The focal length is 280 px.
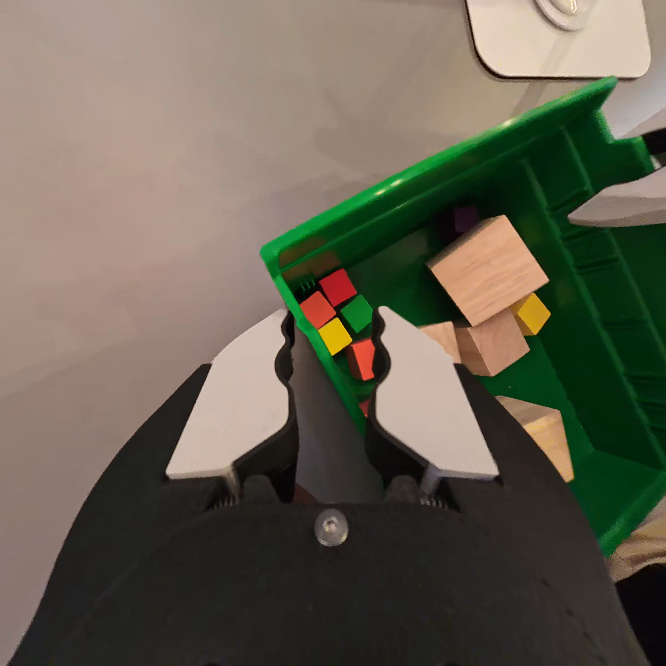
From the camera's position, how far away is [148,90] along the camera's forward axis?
0.188 m

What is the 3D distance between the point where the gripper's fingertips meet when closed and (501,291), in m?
0.115

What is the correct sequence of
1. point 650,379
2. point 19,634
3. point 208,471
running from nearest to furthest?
point 208,471, point 19,634, point 650,379

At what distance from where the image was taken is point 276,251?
0.341 feet

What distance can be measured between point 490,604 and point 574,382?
0.917 ft

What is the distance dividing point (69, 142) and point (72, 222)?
5.2 cm

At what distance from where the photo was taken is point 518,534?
51 millimetres

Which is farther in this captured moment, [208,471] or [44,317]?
[44,317]

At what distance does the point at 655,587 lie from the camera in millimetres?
282

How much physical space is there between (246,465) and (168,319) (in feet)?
0.517

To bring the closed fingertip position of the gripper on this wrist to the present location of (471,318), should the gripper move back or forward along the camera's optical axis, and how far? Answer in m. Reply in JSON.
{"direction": "forward", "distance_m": 0.046}

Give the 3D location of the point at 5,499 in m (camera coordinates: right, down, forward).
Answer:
(-0.191, 0.097, 0.163)

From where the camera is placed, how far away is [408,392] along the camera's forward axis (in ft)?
0.265

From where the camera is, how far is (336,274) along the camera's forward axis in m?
0.192

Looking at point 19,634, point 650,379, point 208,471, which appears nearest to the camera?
point 208,471

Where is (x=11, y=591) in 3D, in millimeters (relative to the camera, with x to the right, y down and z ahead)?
(-186, 150, 162)

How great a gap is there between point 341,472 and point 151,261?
0.658 ft

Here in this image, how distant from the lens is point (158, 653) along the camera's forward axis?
37mm

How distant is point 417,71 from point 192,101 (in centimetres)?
18.6

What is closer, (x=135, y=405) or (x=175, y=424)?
(x=175, y=424)

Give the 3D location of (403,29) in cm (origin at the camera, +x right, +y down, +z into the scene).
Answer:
(6.0, -25.6, 23.6)

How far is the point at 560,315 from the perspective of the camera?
0.745 ft

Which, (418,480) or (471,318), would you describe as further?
(471,318)

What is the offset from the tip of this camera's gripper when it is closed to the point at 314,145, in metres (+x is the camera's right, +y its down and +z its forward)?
(-0.014, -0.134, 0.072)

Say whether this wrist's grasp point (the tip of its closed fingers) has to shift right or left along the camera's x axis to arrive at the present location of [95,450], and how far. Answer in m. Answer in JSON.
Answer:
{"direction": "left", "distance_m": 0.148}

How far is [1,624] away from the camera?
0.160 meters

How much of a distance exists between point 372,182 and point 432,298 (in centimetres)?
10.6
